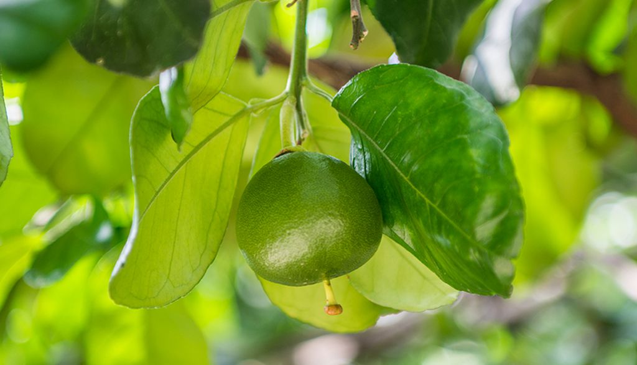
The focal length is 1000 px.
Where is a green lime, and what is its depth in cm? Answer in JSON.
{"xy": [308, 219], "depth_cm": 30.6}
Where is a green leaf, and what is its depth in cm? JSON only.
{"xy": [438, 173], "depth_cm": 28.9}
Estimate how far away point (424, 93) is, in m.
0.30
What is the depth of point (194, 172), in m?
0.34
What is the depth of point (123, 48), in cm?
29.7
